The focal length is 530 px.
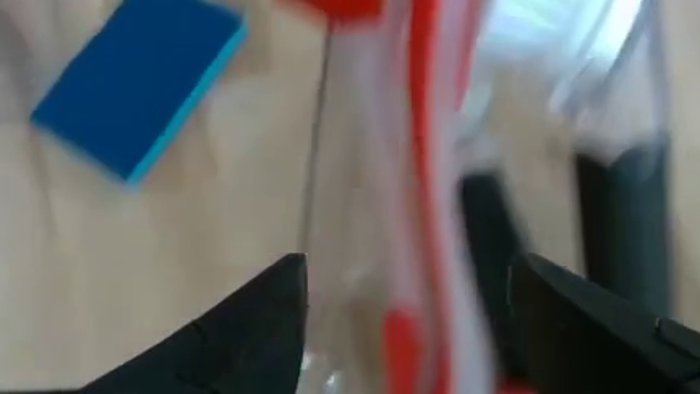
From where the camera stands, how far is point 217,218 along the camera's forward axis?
0.27 metres

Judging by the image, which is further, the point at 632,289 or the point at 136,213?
the point at 136,213

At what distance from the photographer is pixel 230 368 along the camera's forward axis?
0.06m

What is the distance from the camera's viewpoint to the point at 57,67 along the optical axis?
11.43 inches

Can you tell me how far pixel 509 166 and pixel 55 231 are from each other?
0.24 meters

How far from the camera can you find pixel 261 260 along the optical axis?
10.48 inches

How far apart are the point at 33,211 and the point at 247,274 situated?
117 millimetres

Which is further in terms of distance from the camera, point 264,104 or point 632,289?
point 264,104

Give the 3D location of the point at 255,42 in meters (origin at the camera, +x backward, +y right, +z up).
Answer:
(-0.289, -0.052, 0.084)

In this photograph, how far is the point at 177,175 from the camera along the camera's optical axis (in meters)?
0.28

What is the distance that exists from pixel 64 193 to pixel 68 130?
3.3 cm

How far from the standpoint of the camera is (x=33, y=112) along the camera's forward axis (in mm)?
272

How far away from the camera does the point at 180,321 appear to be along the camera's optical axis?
0.859ft

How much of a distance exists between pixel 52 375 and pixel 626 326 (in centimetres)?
27.1

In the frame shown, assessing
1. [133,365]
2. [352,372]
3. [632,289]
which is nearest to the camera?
[133,365]

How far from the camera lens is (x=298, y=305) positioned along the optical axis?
94 millimetres

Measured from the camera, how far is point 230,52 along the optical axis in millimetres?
282

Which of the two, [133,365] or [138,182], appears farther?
[138,182]

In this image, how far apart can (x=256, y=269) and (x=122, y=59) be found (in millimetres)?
130

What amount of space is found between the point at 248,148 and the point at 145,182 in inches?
2.21

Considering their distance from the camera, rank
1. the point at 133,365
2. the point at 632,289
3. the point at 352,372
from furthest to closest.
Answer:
the point at 352,372 → the point at 632,289 → the point at 133,365

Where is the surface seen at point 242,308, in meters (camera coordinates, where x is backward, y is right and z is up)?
(-0.079, -0.016, -0.017)

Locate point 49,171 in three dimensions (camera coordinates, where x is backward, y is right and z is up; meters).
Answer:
(-0.280, -0.157, 0.014)
